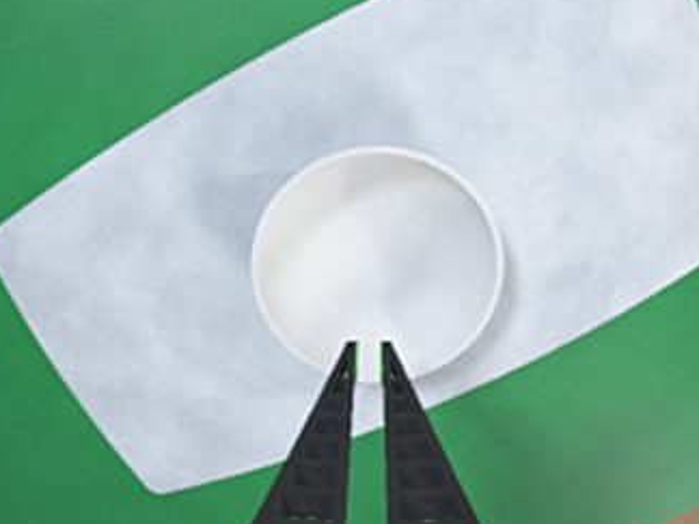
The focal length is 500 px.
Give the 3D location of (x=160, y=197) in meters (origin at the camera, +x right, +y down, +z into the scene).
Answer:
(-0.105, -0.034, 0.263)

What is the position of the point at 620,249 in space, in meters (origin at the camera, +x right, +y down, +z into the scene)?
(0.157, -0.004, 0.262)

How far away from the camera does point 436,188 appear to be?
0.24m

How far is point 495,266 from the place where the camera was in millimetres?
238

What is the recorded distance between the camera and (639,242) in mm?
261

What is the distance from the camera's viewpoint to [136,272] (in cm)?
27.9

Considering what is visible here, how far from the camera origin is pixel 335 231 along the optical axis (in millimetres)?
261

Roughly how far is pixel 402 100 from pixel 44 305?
0.26 metres

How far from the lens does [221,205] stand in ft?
0.86

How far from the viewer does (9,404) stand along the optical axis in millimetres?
324

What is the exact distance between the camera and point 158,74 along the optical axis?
0.790 feet
